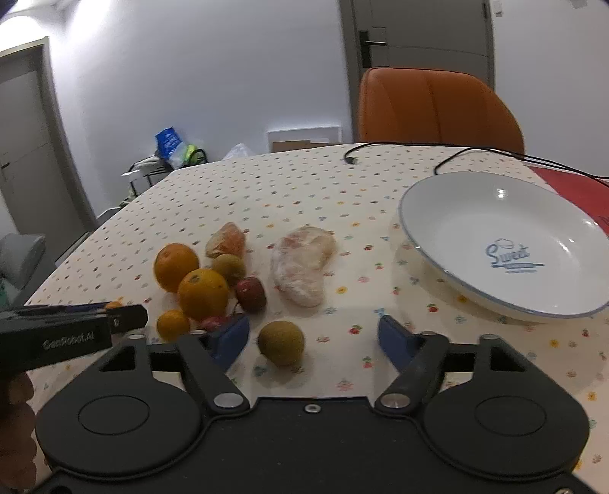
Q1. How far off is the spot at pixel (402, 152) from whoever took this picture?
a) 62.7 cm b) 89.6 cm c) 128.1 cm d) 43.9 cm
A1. d

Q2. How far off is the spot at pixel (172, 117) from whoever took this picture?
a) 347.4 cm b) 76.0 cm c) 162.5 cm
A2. c

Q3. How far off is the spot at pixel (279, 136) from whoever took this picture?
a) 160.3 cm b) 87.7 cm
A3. a

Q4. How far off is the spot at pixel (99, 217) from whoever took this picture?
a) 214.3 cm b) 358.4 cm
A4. a

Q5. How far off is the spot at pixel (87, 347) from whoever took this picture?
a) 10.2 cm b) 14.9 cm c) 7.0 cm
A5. a

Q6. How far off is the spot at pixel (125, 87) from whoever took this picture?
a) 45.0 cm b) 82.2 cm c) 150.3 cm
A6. c

